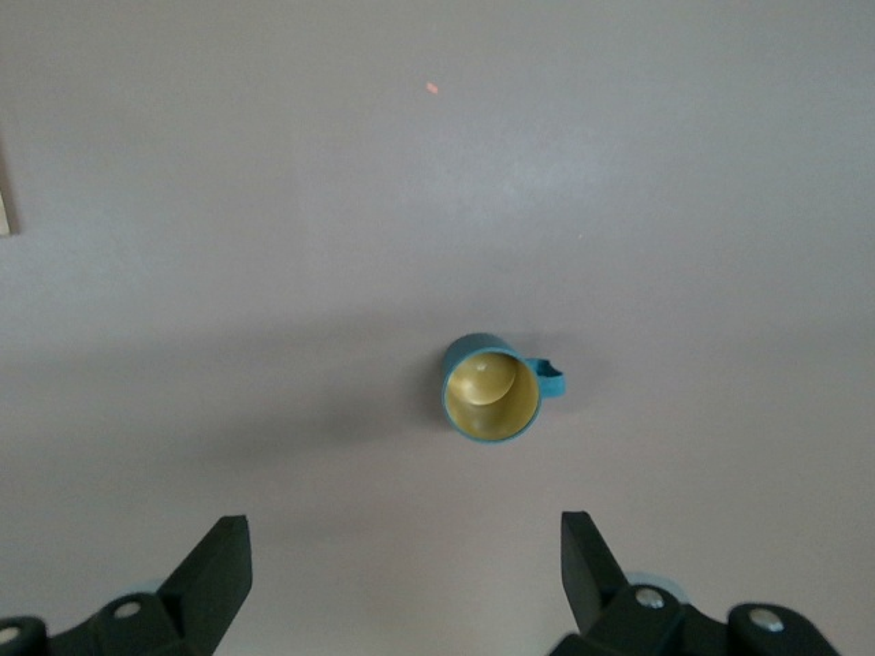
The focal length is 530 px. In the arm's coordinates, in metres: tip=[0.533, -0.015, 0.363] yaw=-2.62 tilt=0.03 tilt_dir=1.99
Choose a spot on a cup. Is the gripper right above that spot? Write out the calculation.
Cup: at (491, 390)
Where the gripper would land: (427, 337)
Gap right in the image ≈ 0.064 m
Gap up in the image ≈ -0.054 m
Image right, in the arm's axes = (cos(yaw), sin(yaw)) = (cos(-2.62), sin(-2.62)) = (-0.867, -0.498)
Image up, in the arm's axes = (-sin(yaw), cos(yaw)) = (0.498, -0.867)
Move = gap right * image right + gap up * image up = 0.064 * (-0.867, -0.498) + (-0.054) * (0.498, -0.867) = (-0.082, 0.015) m
Target = tip + move = (0.533, -0.015) + (-0.082, 0.015) = (0.451, 0.000) m
Distance to move = sqrt((-0.082)^2 + 0.015^2) = 0.083 m
Lined up (within 0.02 m)? 0.083 >= 0.02, so no
